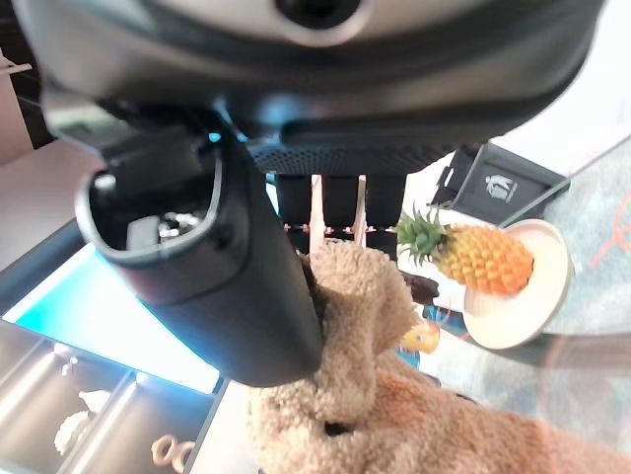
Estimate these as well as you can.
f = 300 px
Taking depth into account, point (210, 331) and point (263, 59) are 2.2 in apart.
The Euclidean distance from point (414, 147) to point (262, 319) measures 2.2 in.
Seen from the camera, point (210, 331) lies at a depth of 2.7 in.
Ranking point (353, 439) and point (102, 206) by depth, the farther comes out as point (353, 439).
